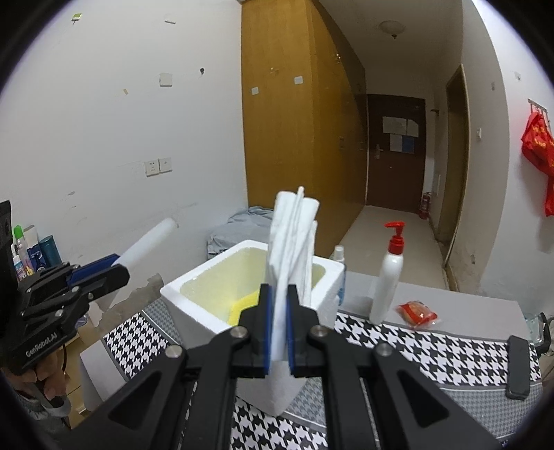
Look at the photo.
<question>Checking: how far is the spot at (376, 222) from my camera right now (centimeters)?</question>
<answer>Close to 291.9 centimeters.</answer>
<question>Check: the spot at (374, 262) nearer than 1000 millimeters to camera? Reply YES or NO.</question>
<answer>NO.</answer>
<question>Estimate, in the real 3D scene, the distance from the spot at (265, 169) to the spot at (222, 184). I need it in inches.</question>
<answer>Looks like 13.7 inches.</answer>
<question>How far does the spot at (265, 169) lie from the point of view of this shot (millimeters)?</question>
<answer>1555 millimeters from the camera.</answer>
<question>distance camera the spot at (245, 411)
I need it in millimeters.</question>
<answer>About 220 millimeters.</answer>
